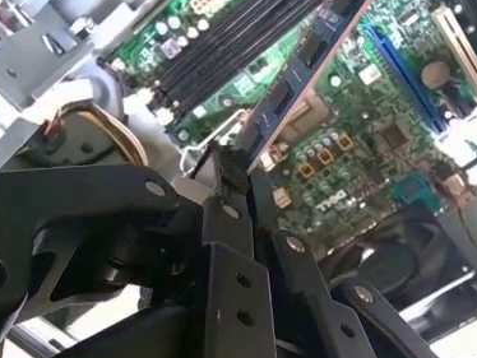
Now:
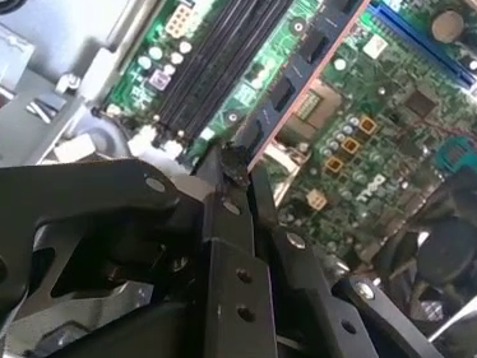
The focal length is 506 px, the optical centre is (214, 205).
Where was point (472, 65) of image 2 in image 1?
[446, 114]
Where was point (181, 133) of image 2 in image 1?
[176, 103]
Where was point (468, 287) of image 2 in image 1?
[399, 301]
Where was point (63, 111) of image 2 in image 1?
[71, 52]
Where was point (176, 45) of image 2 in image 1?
[195, 21]
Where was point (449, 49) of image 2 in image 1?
[431, 94]
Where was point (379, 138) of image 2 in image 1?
[351, 156]
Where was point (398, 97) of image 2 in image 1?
[377, 125]
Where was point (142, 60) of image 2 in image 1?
[159, 25]
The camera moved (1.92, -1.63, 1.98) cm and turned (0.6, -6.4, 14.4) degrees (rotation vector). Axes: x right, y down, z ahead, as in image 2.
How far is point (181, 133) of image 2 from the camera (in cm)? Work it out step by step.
In image 1: (176, 103)
Lens distortion: small
With the camera's turn undone = (176, 103) rotated by (-0.6, 6.4, -14.4) degrees = (209, 114)
Disparity in x = 209 - 181 = 28 px
Pixels from centre = 209 - 214 = -5 px
Depth = (focal length * move right - pixels from centre * move ahead) / disparity = (506 * 1.92 - (-5) * 1.98) / 28 = (971.52 - (-9.9)) / 28 = 981.42 / 28 = 35.1 cm
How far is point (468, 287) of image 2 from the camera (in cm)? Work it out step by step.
In image 1: (399, 301)
Lens distortion: small
With the camera's turn undone = (399, 301) rotated by (-0.6, 6.4, -14.4) degrees = (486, 253)
Disparity in y = 253 - 287 = -34 px
Pixels from centre = 253 - 205 = 48 px
Depth = (focal length * move down - pixels from centre * move ahead) / disparity = (506 * (-1.63) - 48 * 1.98) / (-34) = (-824.78 - 95.04) / (-34) = -919.82 / (-34) = 27.1 cm
